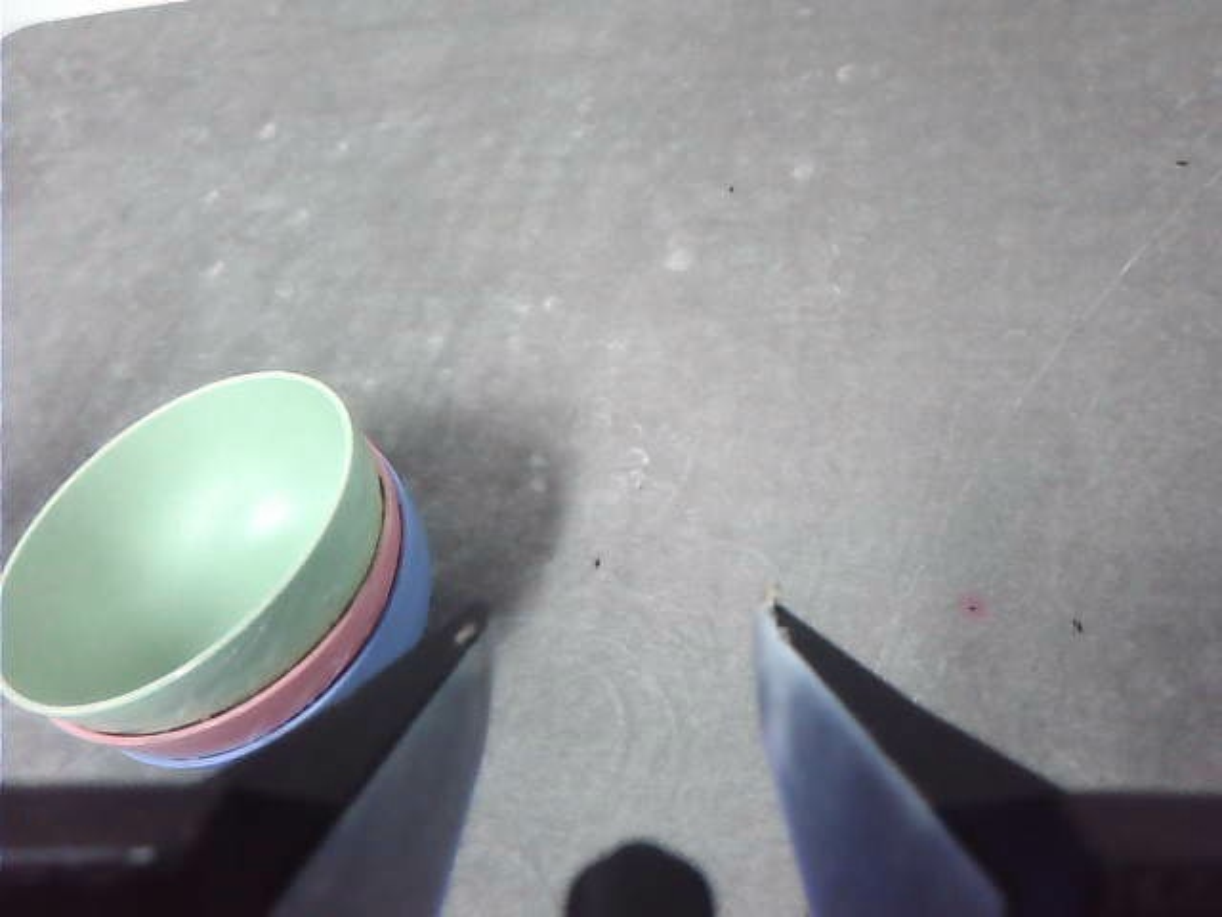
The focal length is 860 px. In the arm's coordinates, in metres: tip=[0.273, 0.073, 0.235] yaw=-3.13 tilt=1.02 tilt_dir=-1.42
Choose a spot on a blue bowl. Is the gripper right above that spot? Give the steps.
Blue bowl: pixel (405, 616)
Going straight down, the gripper lands at: (755, 889)
Offset right in the image ≈ -0.123 m
Offset up in the image ≈ 0.090 m
Image right, in the arm's axes = (cos(yaw), sin(yaw)) = (cos(-3.13), sin(-3.13)) = (-1.000, -0.012)
Image up, in the arm's axes = (-sin(yaw), cos(yaw)) = (0.012, -1.000)
Move = offset right · image right + offset up · image up = -0.123 · (-1.000, -0.012) + 0.090 · (0.012, -1.000) = (0.124, -0.089) m
Goal = tip + move = (0.273, 0.073) + (0.124, -0.089) = (0.397, -0.016) m
Length of the move = √(0.124² + (-0.089)²) = 0.153 m
Lined up (within 0.02 m)? 0.153 ≥ 0.02, so no
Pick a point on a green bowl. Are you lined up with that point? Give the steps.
Green bowl: pixel (201, 553)
Going straight down, the gripper lands at: (755, 889)
Offset right in the image ≈ -0.234 m
Offset up in the image ≈ 0.138 m
Image right, in the arm's axes = (cos(yaw), sin(yaw)) = (cos(-3.13), sin(-3.13)) = (-1.000, -0.012)
Image up, in the arm's axes = (-sin(yaw), cos(yaw)) = (0.012, -1.000)
Move = offset right · image right + offset up · image up = -0.234 · (-1.000, -0.012) + 0.138 · (0.012, -1.000) = (0.236, -0.135) m
Goal = tip + move = (0.273, 0.073) + (0.236, -0.135) = (0.509, -0.062) m
Length of the move = √(0.236² + (-0.135)²) = 0.272 m
Lined up (within 0.02 m)? 0.272 ≥ 0.02, so no
